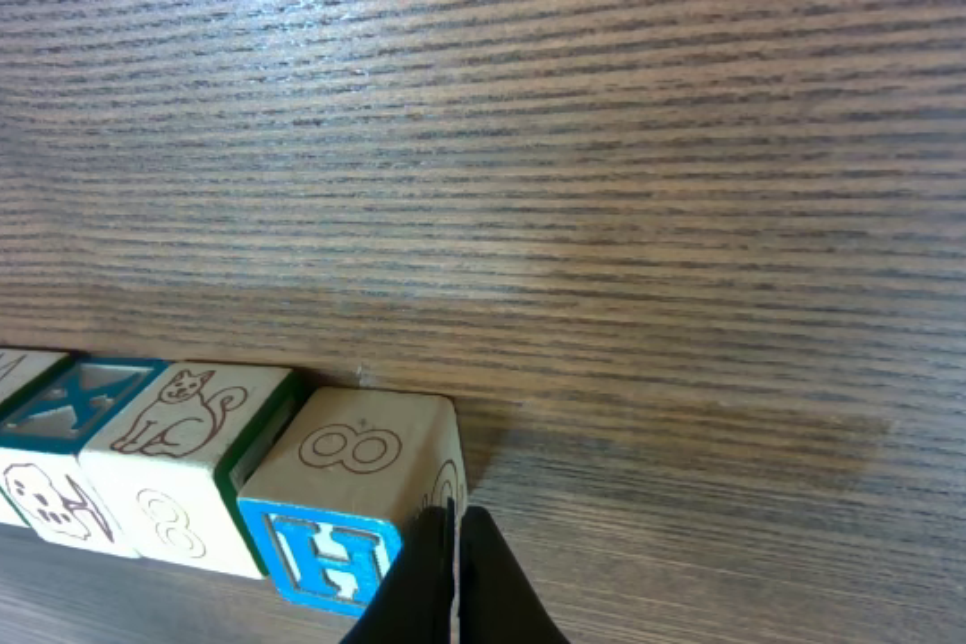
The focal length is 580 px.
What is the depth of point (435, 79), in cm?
8.1
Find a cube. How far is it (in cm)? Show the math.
Position in the image: (360, 466)
Endpoints: (270, 574), (440, 398)
Apparent size = sqrt((440 - 270)^2 + (574 - 398)^2) = 245 px
Physical size ≈ 4.3 cm
Depth = focal length * physical size / apparent size = 580 * 4.3 / 245 = 10.2 cm
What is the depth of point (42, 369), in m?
0.13
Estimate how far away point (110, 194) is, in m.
0.11
